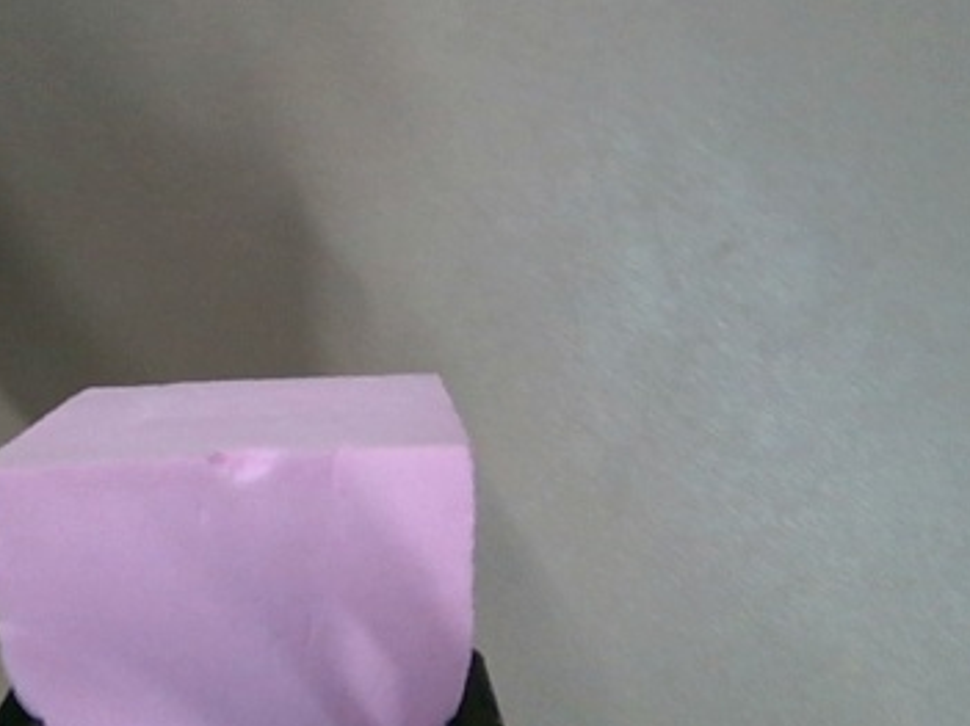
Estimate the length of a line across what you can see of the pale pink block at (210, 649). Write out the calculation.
True size ~ 5.9 cm
Edges: (3, 661), (470, 636)
Size in the image = sqrt((470 - 3)**2 + (661 - 636)**2) = 468 px
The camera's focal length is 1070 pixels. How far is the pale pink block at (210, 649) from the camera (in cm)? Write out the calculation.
Distance = focal length * true size / size in the image = 1070 * 5.9 / 468 = 13.5 cm
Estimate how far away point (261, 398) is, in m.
0.16
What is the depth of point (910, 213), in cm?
23.2
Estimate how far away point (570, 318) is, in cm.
24.1
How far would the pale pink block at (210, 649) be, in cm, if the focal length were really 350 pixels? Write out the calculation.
Distance = focal length * true size / size in the image = 350 * 5.9 / 468 = 4.4 cm
